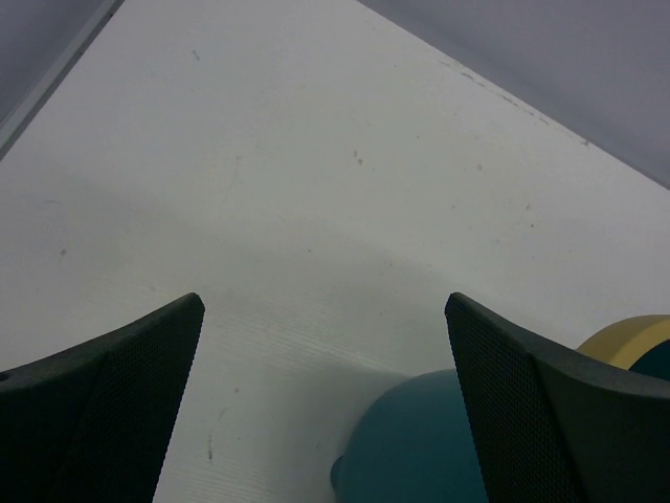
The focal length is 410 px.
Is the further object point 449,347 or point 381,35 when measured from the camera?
point 381,35

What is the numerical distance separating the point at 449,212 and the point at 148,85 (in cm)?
37.0

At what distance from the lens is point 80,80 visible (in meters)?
0.395

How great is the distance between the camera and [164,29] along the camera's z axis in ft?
1.457

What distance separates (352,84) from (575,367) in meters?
0.497

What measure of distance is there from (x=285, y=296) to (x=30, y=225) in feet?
0.750

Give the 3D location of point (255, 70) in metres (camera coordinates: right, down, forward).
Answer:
(-0.099, -0.213, 0.471)

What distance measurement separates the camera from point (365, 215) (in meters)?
0.467

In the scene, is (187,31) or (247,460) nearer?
(247,460)

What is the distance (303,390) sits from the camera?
387 mm

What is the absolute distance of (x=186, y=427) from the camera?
34.4 centimetres

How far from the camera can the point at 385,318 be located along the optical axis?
439 mm

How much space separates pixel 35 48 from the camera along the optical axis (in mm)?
389

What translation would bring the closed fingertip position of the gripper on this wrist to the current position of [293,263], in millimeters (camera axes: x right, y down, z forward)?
(-41, -15, 272)

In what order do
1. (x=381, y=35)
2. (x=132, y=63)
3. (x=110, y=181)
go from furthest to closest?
1. (x=381, y=35)
2. (x=132, y=63)
3. (x=110, y=181)

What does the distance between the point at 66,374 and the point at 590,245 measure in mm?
660

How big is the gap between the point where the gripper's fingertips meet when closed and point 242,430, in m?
0.260

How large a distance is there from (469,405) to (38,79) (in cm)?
47.7

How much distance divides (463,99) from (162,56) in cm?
39.5

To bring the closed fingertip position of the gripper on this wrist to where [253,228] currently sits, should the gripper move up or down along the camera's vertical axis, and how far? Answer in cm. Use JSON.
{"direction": "up", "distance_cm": 5.1}

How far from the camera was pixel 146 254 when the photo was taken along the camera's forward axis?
0.372m

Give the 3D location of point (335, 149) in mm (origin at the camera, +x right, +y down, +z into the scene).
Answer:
(-7, -123, 478)

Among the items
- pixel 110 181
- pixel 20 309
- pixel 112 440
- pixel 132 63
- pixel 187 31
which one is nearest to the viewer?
pixel 112 440

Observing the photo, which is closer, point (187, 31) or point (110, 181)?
point (110, 181)

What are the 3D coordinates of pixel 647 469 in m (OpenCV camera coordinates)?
(0.043, 0.030, 0.056)

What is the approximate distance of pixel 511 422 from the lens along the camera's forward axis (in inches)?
3.72

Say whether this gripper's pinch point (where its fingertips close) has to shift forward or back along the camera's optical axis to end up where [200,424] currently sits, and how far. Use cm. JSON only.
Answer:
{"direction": "forward", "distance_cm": 20.0}
